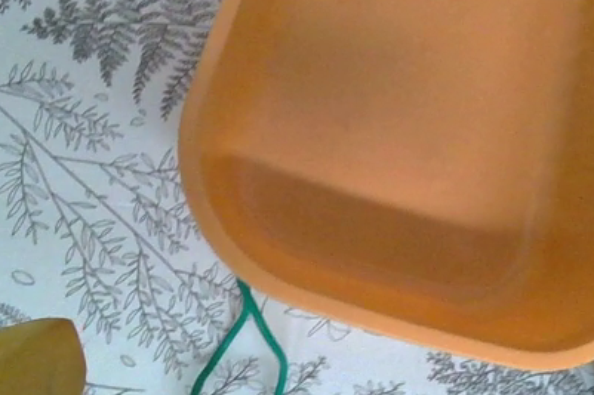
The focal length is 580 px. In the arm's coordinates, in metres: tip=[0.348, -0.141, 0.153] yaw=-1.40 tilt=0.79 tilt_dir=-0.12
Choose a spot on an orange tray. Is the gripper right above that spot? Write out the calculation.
Orange tray: at (433, 108)
Spot straight below the gripper: (269, 325)
Error right in the picture ≈ 0.068 m
Error up in the picture ≈ 0.090 m
Picture right, in the arm's axes = (cos(yaw), sin(yaw)) = (cos(-1.40), sin(-1.40)) = (0.170, -0.985)
Picture up, in the arm's axes = (-sin(yaw), cos(yaw)) = (0.985, 0.170)
Move = error right * picture right + error up * picture up = 0.068 * (0.170, -0.985) + 0.090 * (0.985, 0.170) = (0.100, -0.052) m
Target = tip + move = (0.348, -0.141) + (0.100, -0.052) = (0.448, -0.193) m
Length of the move = sqrt(0.100^2 + (-0.052)^2) = 0.113 m
Lined up (within 0.02 m)? 0.113 >= 0.02, so no
